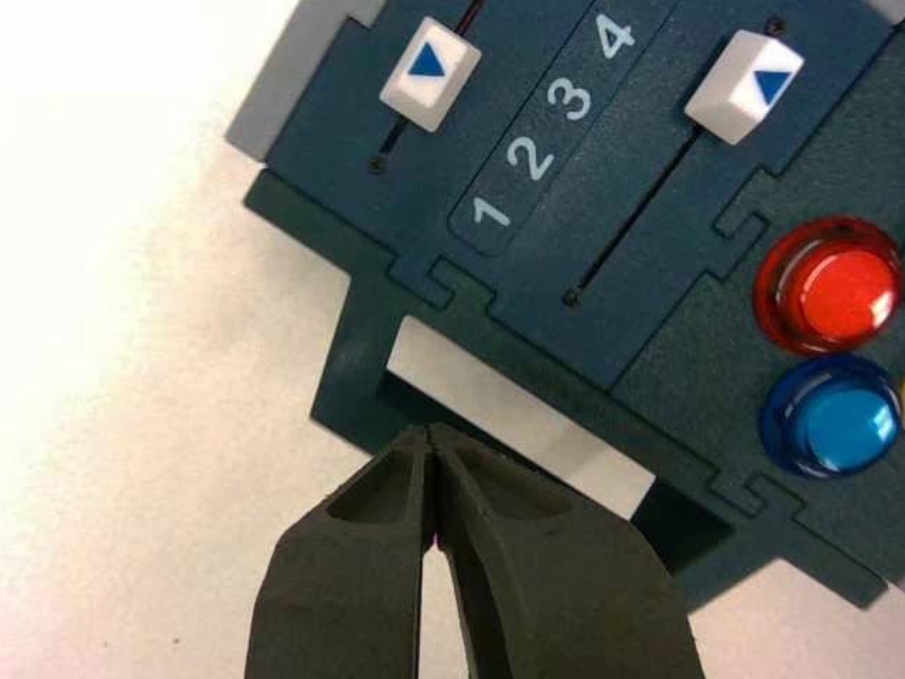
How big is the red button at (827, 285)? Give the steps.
Physical size ≈ 3.1 cm
Opposite edges: (827, 218), (827, 351)
Apparent size = 351 − 218 = 133 px
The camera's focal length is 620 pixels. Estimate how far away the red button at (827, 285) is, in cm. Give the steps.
Depth = focal length × physical size / apparent size = 620 × 3.1 / 133 = 14.5 cm
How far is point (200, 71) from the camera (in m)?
0.221
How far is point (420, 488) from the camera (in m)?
0.101
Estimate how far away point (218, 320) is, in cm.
24.4
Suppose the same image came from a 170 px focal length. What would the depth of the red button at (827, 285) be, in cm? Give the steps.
Depth = focal length × physical size / apparent size = 170 × 3.1 / 133 = 4.0 cm
